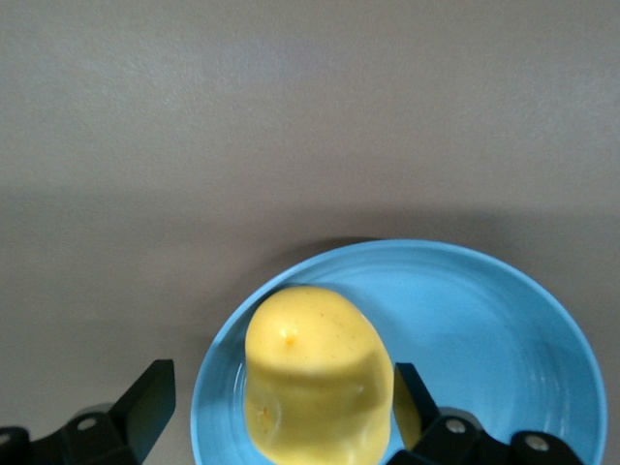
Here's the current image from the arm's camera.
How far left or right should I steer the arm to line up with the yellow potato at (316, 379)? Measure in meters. 0.012 meters to the right
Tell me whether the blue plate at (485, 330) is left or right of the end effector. right
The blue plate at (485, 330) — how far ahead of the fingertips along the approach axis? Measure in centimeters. roughly 2.6 centimeters
